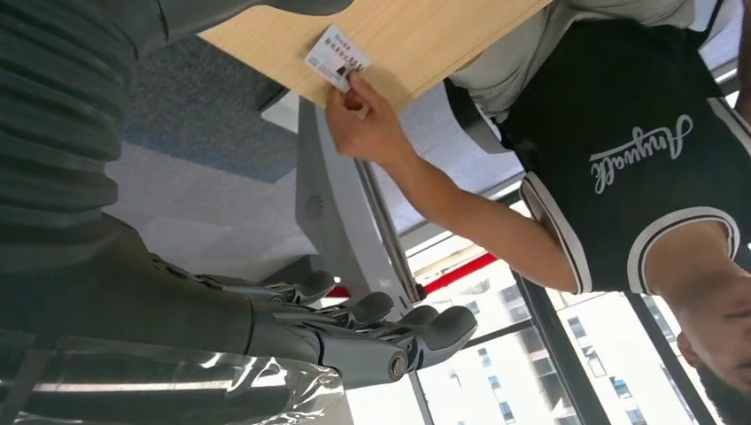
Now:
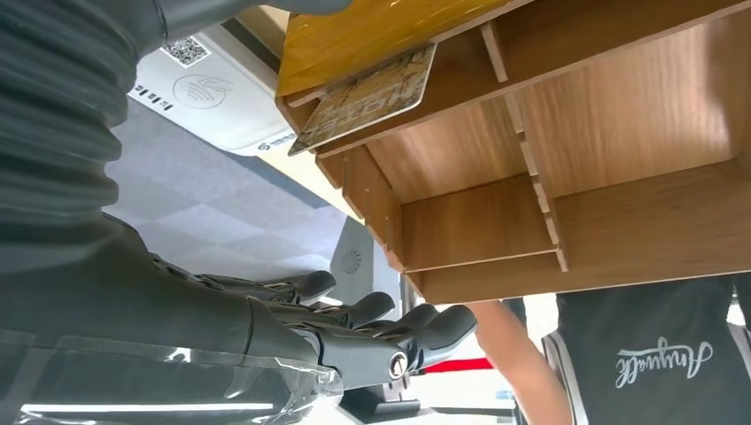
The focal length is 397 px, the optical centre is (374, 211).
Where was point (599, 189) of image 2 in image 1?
out of view
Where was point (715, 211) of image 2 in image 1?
out of view
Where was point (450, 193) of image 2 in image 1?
out of view
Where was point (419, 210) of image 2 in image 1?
out of view
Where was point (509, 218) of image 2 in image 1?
out of view
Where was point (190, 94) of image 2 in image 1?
out of view
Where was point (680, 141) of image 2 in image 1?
out of view
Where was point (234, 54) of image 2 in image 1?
out of view
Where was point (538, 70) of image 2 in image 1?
out of view
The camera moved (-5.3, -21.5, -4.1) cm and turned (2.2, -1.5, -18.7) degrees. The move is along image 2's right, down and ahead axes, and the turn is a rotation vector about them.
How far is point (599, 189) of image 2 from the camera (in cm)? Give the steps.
In image 1: out of view, so can't triangulate
Depth by eye: about 25.2 cm
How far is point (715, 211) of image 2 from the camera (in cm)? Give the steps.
In image 1: out of view, so can't triangulate
Depth by eye: about 21.7 cm
